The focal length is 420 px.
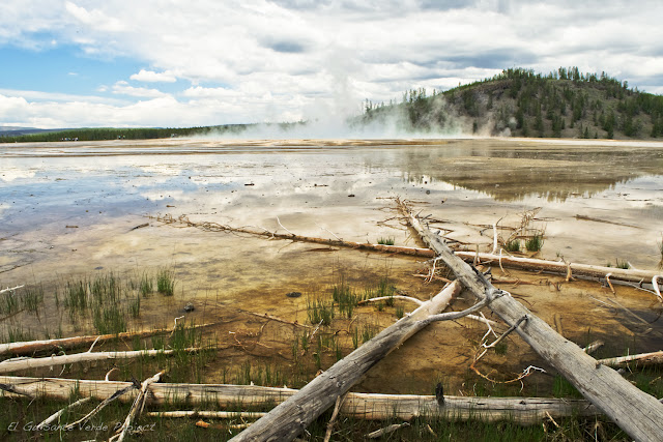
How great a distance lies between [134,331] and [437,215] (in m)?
8.27

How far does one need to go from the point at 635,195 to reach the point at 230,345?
1472cm

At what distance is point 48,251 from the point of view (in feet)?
27.6

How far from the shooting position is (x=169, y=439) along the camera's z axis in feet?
10.3

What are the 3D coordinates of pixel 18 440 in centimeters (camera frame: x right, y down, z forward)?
(-232, 163, 313)

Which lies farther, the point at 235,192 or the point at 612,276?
the point at 235,192

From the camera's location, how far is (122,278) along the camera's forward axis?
22.3ft

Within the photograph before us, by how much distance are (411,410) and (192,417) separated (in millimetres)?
1722

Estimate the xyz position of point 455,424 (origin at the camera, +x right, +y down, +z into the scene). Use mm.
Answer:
(944, 1556, 3223)

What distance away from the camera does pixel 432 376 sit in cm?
405

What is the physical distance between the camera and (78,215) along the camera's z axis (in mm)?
11883

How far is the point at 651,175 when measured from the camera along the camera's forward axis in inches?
768

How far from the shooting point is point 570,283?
21.1 ft

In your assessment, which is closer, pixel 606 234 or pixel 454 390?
pixel 454 390

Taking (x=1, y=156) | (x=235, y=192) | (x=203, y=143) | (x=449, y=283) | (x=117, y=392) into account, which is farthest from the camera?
(x=203, y=143)

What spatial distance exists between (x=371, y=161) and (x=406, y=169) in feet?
16.9

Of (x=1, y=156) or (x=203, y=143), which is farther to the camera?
(x=203, y=143)

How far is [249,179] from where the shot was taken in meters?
19.6

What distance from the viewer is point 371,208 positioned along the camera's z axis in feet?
41.0

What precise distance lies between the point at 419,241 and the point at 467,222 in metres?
2.27

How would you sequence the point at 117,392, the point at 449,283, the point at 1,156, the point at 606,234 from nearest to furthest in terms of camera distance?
the point at 117,392
the point at 449,283
the point at 606,234
the point at 1,156

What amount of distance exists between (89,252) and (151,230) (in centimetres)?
191

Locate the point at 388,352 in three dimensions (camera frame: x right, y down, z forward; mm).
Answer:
(555, 1270, 4082)
